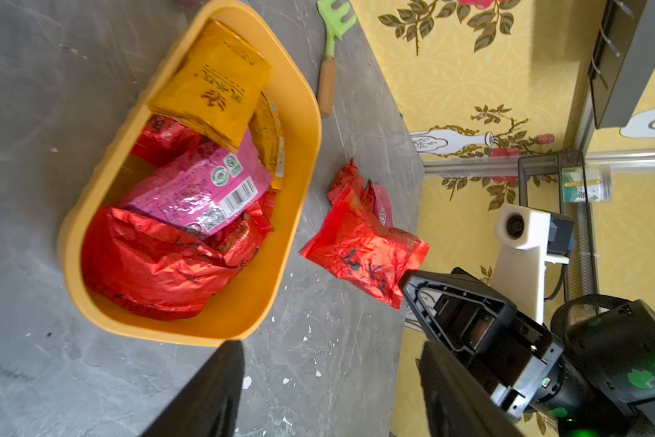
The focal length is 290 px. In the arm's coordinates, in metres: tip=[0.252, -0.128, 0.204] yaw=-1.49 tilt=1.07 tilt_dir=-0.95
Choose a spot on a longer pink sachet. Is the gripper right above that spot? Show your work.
Longer pink sachet: pixel (204, 190)
Where the gripper would land: (124, 284)
Error right in the image ≈ 0.047 m
Error up in the image ≈ 0.054 m
Image right, in the arm's axes = (cos(yaw), sin(yaw)) = (cos(-1.49), sin(-1.49)) = (0.081, -0.997)
Image up, in the arm's axes = (-sin(yaw), cos(yaw)) = (0.997, 0.081)
Move = error right · image right + error up · image up = 0.047 · (0.081, -0.997) + 0.054 · (0.997, 0.081) = (0.058, -0.042) m
Target = tip + move = (0.252, -0.128) + (0.058, -0.042) = (0.310, -0.170) m
Length of the move = √(0.058² + (-0.042)²) = 0.072 m
Lined up (within 0.02 m)? 0.072 ≥ 0.02, so no
